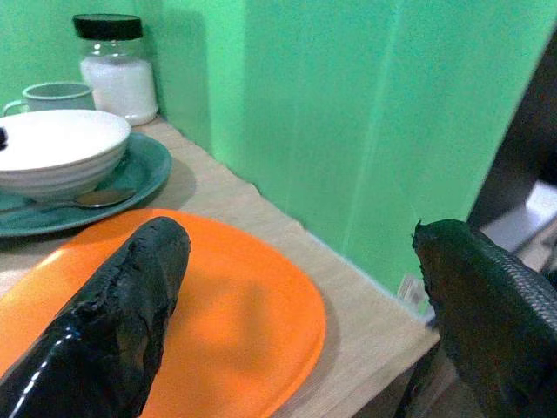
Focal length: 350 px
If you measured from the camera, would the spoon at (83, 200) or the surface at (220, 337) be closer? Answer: the surface at (220, 337)
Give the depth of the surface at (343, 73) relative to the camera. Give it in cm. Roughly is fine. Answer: 27 cm
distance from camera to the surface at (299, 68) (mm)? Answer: 301 mm
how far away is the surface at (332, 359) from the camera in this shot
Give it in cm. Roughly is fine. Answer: 24 cm
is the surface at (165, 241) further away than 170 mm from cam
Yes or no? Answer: no
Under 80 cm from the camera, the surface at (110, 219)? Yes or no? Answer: yes
